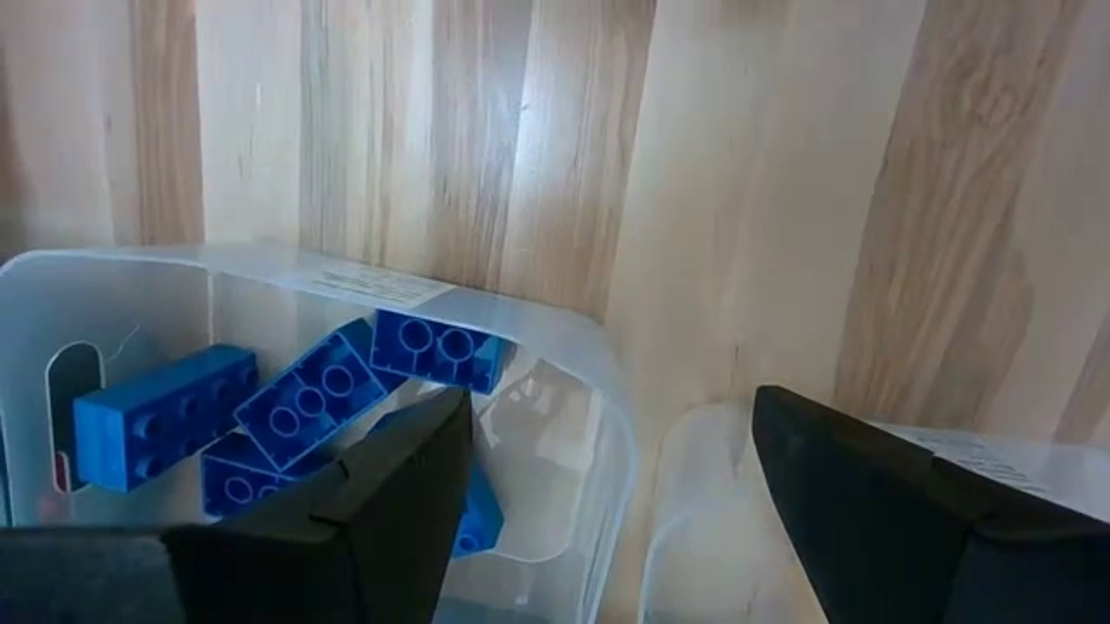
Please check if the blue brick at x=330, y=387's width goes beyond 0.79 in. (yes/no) yes
